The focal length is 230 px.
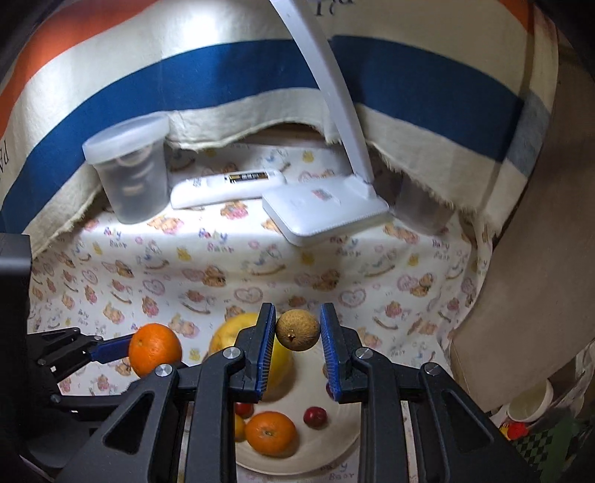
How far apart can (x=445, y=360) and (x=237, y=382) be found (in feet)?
1.189

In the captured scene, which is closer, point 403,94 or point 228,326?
point 403,94

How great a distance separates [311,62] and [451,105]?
109 millimetres

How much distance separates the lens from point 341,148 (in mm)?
276

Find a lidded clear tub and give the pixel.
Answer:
(128, 173)

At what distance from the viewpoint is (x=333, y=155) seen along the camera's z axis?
0.280 m

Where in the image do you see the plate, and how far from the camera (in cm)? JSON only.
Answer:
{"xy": [346, 435], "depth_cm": 18.1}

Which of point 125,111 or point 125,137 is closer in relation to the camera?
point 125,137

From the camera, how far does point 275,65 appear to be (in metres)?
0.185

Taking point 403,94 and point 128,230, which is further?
point 128,230

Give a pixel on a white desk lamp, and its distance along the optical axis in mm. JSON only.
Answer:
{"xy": [324, 214], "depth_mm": 216}

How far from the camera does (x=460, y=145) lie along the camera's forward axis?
0.126 metres

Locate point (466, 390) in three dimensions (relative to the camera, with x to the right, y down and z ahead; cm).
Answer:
(26.4, 21.8, 23.2)

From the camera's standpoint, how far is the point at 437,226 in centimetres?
24.1

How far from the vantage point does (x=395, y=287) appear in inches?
10.74

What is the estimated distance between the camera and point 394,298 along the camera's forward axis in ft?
0.909

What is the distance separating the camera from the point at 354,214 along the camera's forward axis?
222mm

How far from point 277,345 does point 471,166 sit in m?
0.235

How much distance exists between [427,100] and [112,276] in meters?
0.405

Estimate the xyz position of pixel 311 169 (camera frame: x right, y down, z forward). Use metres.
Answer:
(0.018, -0.107, 0.290)

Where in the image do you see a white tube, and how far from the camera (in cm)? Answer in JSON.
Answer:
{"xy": [227, 188], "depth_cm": 24.4}

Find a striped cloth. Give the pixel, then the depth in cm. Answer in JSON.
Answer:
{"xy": [242, 82], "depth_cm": 17.4}

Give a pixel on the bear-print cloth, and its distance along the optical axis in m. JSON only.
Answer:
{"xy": [186, 268], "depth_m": 0.236}
